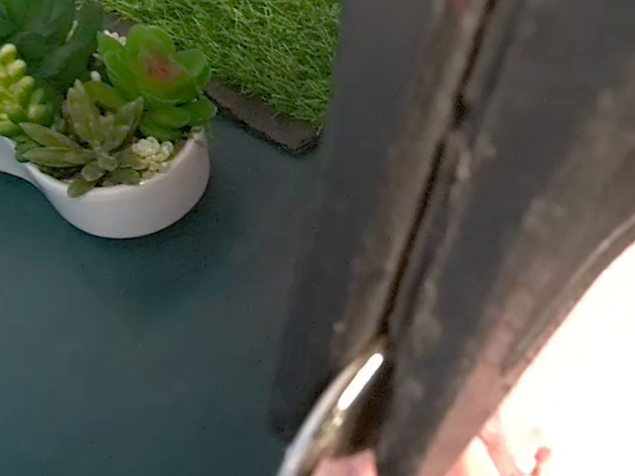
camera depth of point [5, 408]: 27 cm
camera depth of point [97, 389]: 27 cm
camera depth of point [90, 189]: 28 cm
